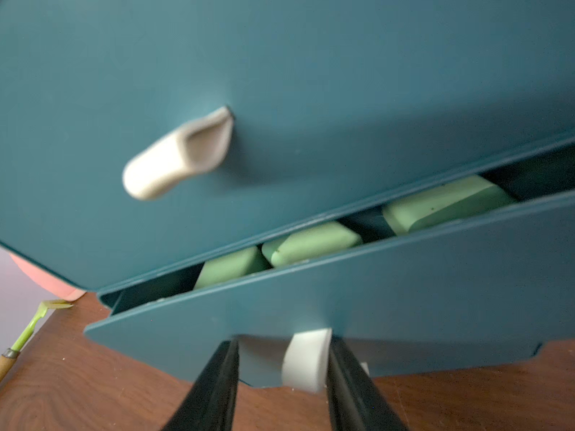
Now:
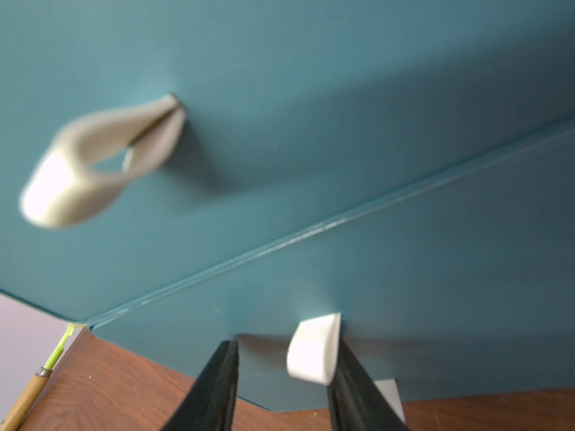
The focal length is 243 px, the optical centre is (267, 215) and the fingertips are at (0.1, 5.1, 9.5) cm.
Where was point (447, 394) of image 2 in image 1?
[407, 371]
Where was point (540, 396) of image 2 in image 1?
[479, 372]
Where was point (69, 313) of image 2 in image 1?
[87, 282]
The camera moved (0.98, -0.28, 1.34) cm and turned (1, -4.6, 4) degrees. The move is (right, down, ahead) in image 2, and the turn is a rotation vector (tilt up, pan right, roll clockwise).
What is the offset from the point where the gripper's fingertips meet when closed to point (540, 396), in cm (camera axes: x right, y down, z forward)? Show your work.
Match in image 1: (479, 372)
Lens distortion: small, but non-square pixels can throw off triangulation
Estimated depth ≈ 11.8 cm
Right of the camera ≈ 13.3 cm
Down from the camera ≈ 8.3 cm
From the fingertips = (right, down, depth) - fingertips = (13.3, 8.3, 11.8) - (0.1, 5.1, 9.5) = (13.2, 3.2, 2.3) cm
Between the fingers? no
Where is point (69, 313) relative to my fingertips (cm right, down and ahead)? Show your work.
Match in image 1: (87, 282)
Lens distortion: small
Without the rotation = (87, 282) rotated by (-1, 4.6, -4) degrees = (120, 294)
Shift in x = 120 - 69 = 51 px
Pixels from centre = 120 - 267 = -147 px
Depth = (focal length · move right - pixels from centre · move ahead) / shift = (243 · 0.98 - (-147) · 1.34) / 51 = (238.14 - (-196.98)) / 51 = 435.12 / 51 = 8.5 cm
Right of the camera ≈ -7.0 cm
Down from the camera ≈ 3.2 cm
From the fingertips = (right, down, depth) - fingertips = (-7.0, 3.2, 8.5) - (0.1, 5.1, 9.5) = (-7.1, -1.9, -1.0) cm
Between the fingers? no
